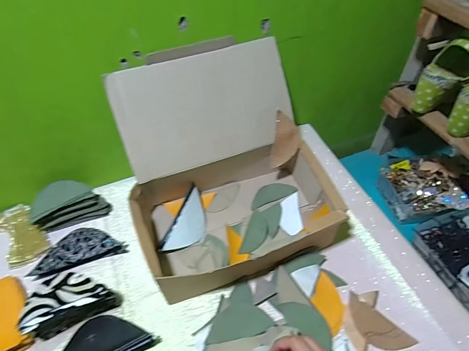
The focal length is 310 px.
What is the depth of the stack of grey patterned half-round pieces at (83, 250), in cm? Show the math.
Opposite edges: (26, 275), (127, 244)
True size ≈ 19.7 cm
Size in the image = sqrt((127 - 26)^2 + (275 - 244)^2) = 106 px
Depth = focal length * true size / size in the image = 310 * 19.7 / 106 = 57.6 cm
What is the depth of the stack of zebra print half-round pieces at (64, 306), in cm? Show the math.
Opposite edges: (19, 331), (110, 288)
True size ≈ 16.0 cm
Size in the image = sqrt((110 - 19)^2 + (331 - 288)^2) = 101 px
Depth = focal length * true size / size in the image = 310 * 16.0 / 101 = 49.1 cm
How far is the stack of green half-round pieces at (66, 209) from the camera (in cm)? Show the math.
Opposite edges: (31, 221), (105, 199)
True size ≈ 15.2 cm
Size in the image = sqrt((105 - 31)^2 + (221 - 199)^2) = 77 px
Depth = focal length * true size / size in the image = 310 * 15.2 / 77 = 61.2 cm
